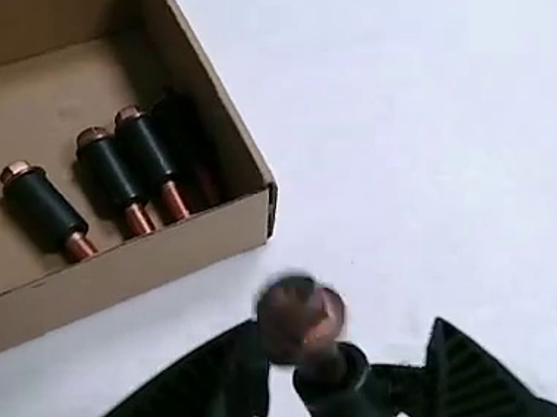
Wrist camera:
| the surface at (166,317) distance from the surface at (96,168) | 0.077 m. |
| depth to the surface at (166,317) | 0.293 m. |
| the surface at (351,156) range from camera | 0.341 m. |
